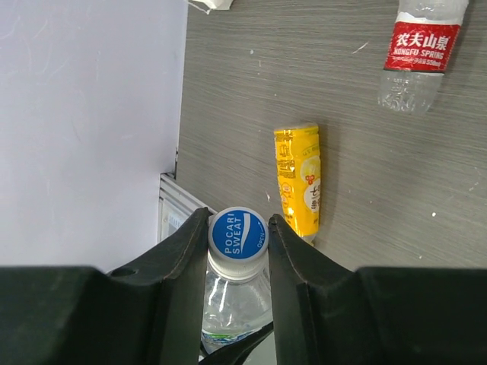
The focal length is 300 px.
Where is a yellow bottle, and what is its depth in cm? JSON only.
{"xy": [298, 160], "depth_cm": 43.5}
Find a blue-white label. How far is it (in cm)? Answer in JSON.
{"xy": [239, 232], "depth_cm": 12.9}
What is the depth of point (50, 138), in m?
0.631
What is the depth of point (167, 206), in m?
0.860
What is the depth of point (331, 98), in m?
0.447
